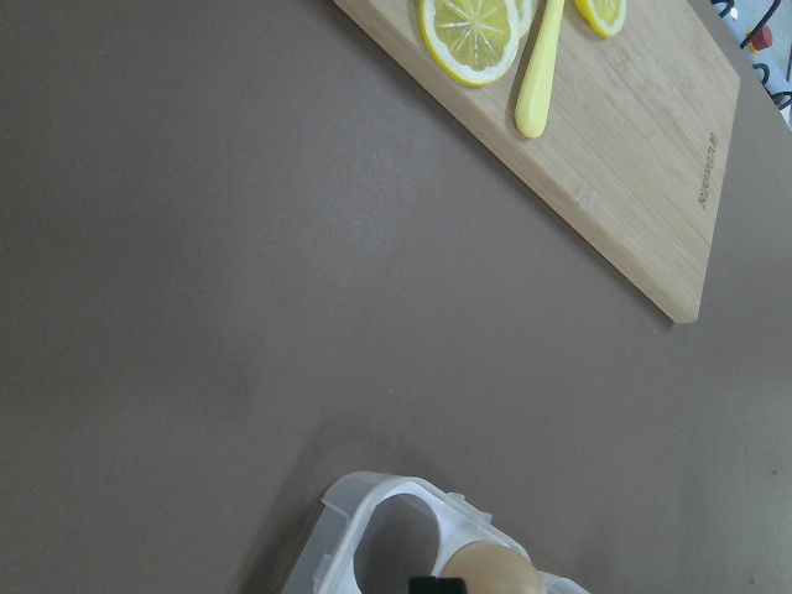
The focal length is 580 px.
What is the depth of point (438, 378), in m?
0.286
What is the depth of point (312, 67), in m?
0.261
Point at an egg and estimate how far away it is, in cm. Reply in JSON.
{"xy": [490, 568], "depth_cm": 22.8}
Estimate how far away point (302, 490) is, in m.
0.237
